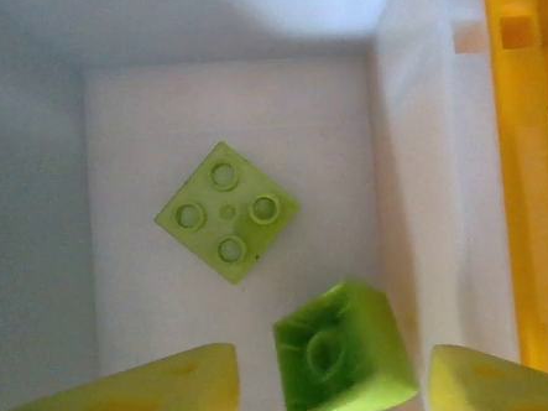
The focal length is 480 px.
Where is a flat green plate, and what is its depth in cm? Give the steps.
Position in the image: (229, 220)
Edges: (195, 253), (261, 171)
Span in pixels = √((261 - 195)² + (253 - 171)²) = 105 px
True span ≈ 3.2 cm
Distance = focal length × true span / span in pixels = 480 × 3.2 / 105 = 14.6 cm
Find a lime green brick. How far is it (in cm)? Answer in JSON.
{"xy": [342, 355], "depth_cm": 12.6}
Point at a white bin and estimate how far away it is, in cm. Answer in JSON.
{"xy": [31, 207], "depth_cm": 12.6}
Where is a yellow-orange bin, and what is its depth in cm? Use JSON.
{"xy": [512, 144], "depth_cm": 9.5}
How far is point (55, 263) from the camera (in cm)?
13.7
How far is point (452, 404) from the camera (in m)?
0.079
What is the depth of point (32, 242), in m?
0.126
